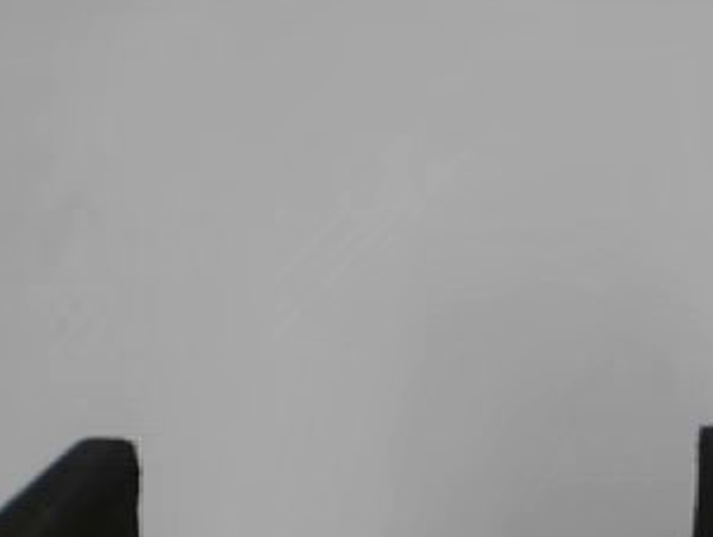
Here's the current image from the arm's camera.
Q1. What depth would a depth sensor at the camera report for pixel column 74, row 465?
A1. 11.0cm

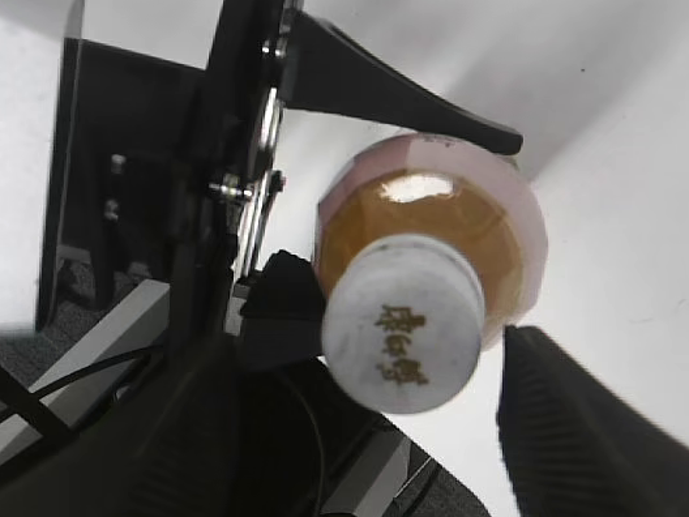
Q2. What depth would a depth sensor at the camera report for pixel column 369, row 398?
A2. 11.0cm

